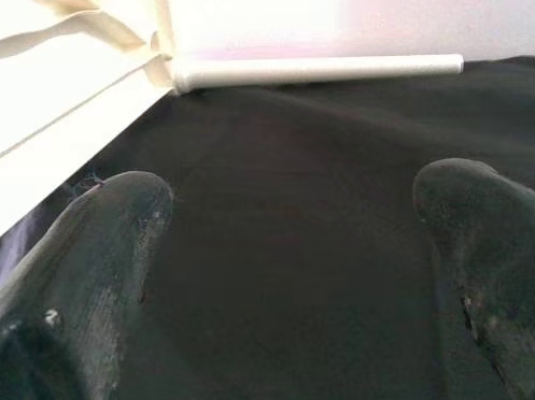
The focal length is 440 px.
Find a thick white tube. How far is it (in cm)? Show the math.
Pixel: (192, 74)
Opposite edges: (172, 75), (459, 72)
Apparent size = sqrt((459 - 172)^2 + (75 - 72)^2) = 287 px
Physical size: about 36.0 cm
Distance = focal length * physical size / apparent size = 440 * 36.0 / 287 = 55.2 cm
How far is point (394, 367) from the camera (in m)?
0.24
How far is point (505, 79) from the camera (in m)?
0.51
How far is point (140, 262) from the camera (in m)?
0.08
